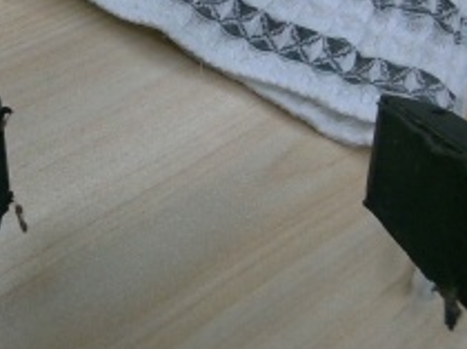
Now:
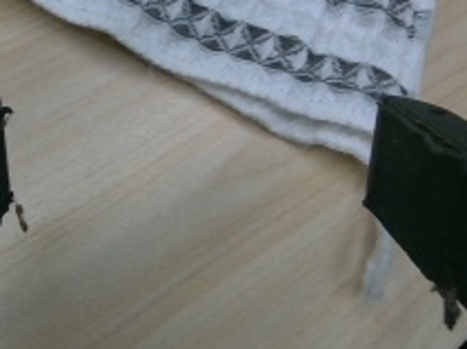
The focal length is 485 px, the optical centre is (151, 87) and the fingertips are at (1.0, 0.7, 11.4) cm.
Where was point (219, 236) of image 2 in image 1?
[268, 233]
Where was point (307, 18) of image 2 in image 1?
[356, 21]
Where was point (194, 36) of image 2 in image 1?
[244, 36]
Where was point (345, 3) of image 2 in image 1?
[392, 7]
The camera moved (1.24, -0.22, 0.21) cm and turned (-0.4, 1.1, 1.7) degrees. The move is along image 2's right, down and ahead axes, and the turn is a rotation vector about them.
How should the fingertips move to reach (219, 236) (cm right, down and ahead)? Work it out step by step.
Match in image 1: (268, 233)
Lens distortion: small
Without the rotation = (268, 233) rotated by (0.4, -1.1, -1.7) degrees = (262, 225)
Parallax in x = 262 − 219 = 43 px
Pixels from centre = 262 − 151 = 111 px
Depth = (focal length × move right − pixels from centre × move ahead) ÷ parallax = (485 × 1.24 − 111 × 0.21) ÷ 43 = (601.4 − 23.31) ÷ 43 = 578.09 ÷ 43 = 13.4 cm
Right of the camera = (x − centre x) × depth ÷ focal length = (219 − 151) × 13.4 ÷ 485 = 1.9 cm
Down from the camera = (y − centre y) × depth ÷ focal length = (236 − 87) × 13.4 ÷ 485 = 4.1 cm
From the fingertips = (right, down, depth) − fingertips = (1.9, 4.1, 13.4) − (1.0, 0.7, 11.4) = (0.9, 3.4, 2.0) cm
Is that point where the fingertips would close? no
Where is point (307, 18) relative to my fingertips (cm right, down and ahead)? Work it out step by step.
Match in image 1: (356, 21)
Lens distortion: small
Without the rotation = (356, 21) rotated by (0.4, -1.1, -1.7) degrees = (343, 12)
Parallax in x = 343 − 307 = 36 px
Pixels from centre = 343 − 151 = 192 px
Depth = (focal length × move right − pixels from centre × move ahead) ÷ parallax = (485 × 1.24 − 192 × 0.21) ÷ 36 = (601.4 − 40.32) ÷ 36 = 561.08 ÷ 36 = 15.6 cm
Right of the camera = (x − centre x) × depth ÷ focal length = (307 − 151) × 15.6 ÷ 485 = 5.0 cm
Down from the camera = (y − centre y) × depth ÷ focal length = (18 − 87) × 15.6 ÷ 485 = -2.2 cm
From the fingertips = (right, down, depth) − fingertips = (5.0, -2.2, 15.6) − (1.0, 0.7, 11.4) = (4.0, -2.9, 4.2) cm
Is that point where the fingertips would close? no
